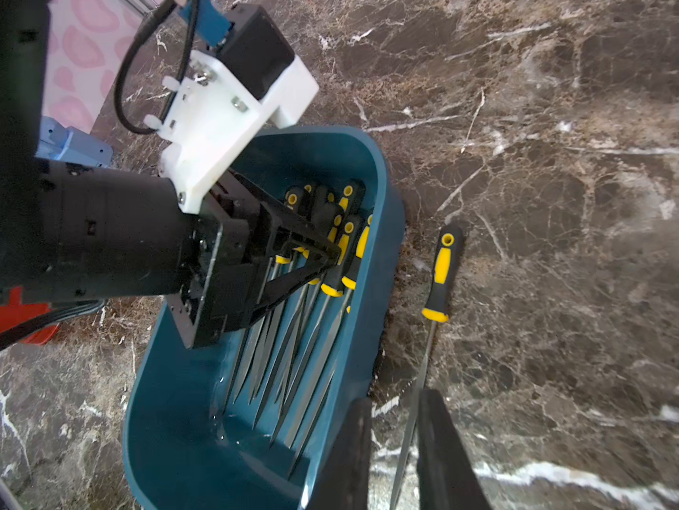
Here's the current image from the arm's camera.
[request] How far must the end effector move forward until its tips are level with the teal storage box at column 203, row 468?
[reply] Approx. 2.7 in.
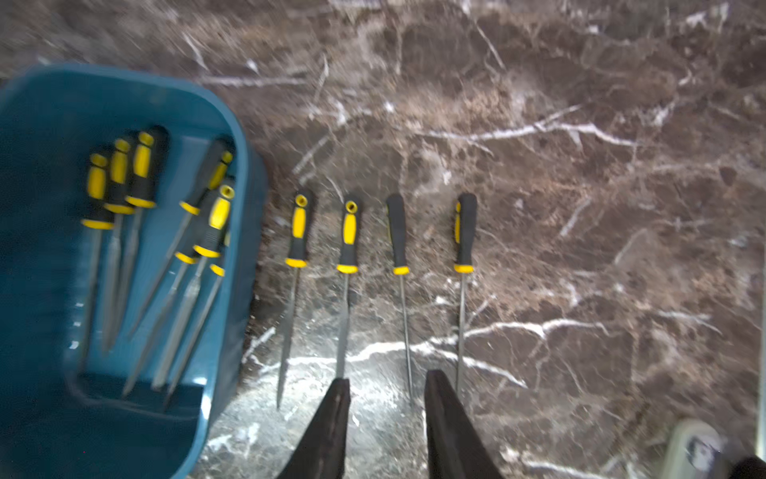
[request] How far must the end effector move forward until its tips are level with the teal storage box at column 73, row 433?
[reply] Approx. 2.1 in.
